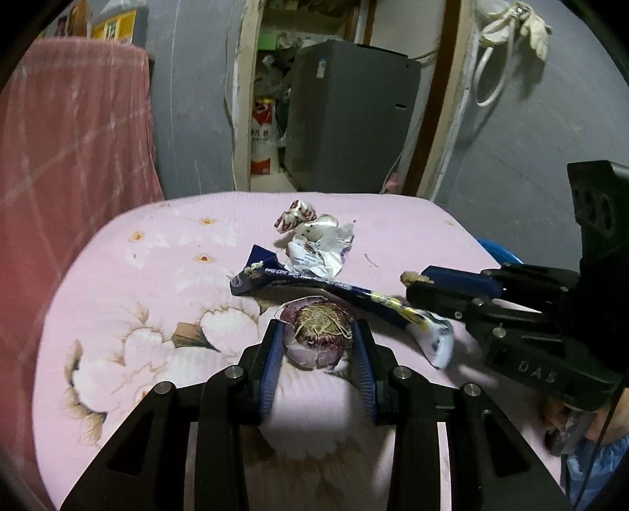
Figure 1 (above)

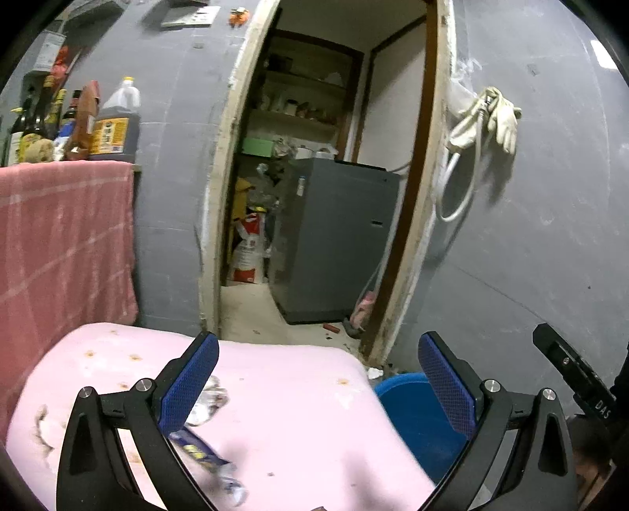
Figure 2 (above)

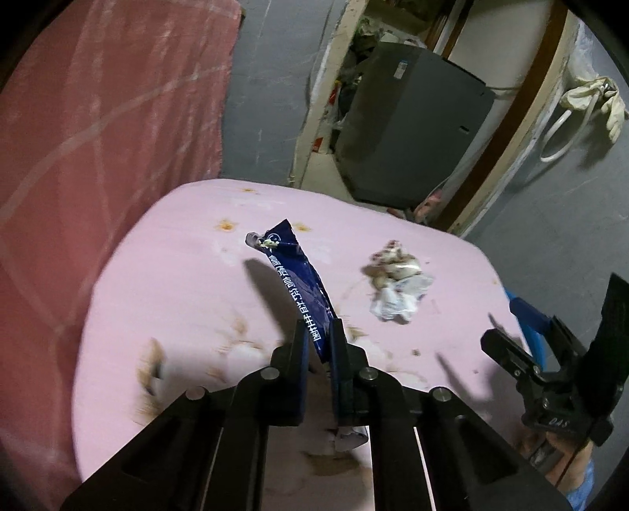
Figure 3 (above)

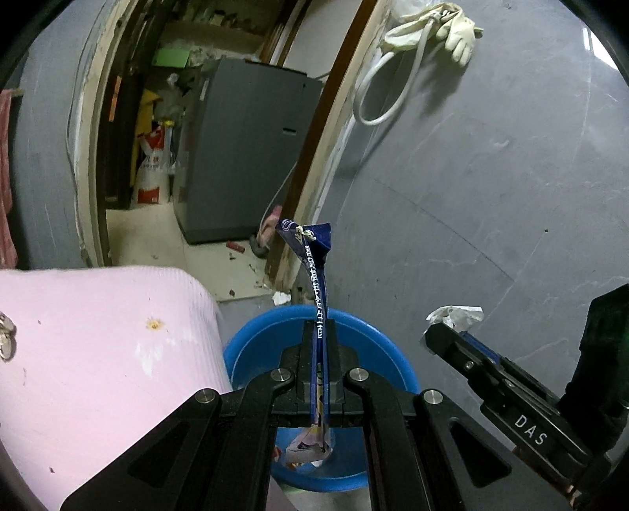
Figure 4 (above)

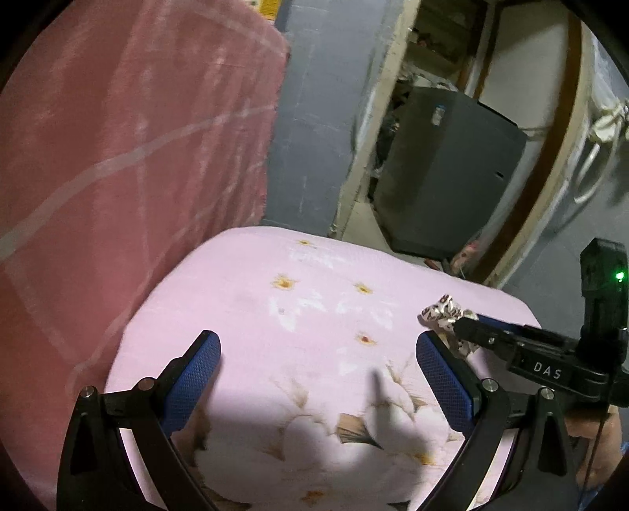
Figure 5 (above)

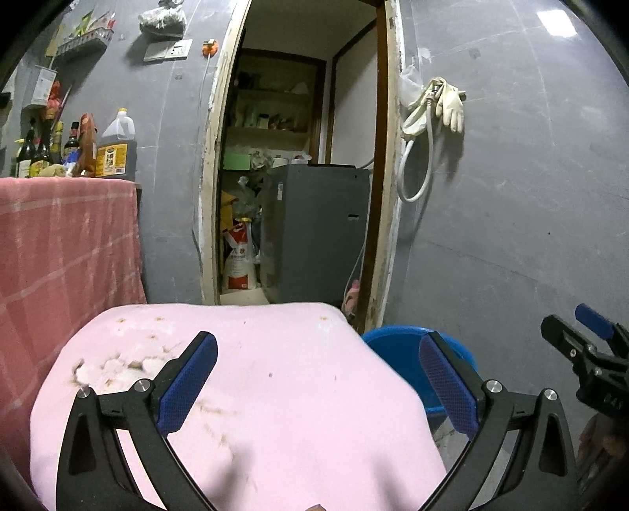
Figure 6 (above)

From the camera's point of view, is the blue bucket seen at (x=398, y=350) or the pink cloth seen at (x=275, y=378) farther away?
the blue bucket
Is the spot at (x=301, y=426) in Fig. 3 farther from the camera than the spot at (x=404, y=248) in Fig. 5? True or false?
false
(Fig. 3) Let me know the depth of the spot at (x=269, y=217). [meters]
around 0.210 meters
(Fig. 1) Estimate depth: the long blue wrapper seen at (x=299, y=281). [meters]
around 0.142 meters
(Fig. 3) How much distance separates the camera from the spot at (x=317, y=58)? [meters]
around 0.399 meters
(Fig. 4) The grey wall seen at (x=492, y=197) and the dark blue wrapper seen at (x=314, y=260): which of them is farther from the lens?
the grey wall
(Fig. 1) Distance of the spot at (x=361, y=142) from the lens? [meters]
around 1.023 meters
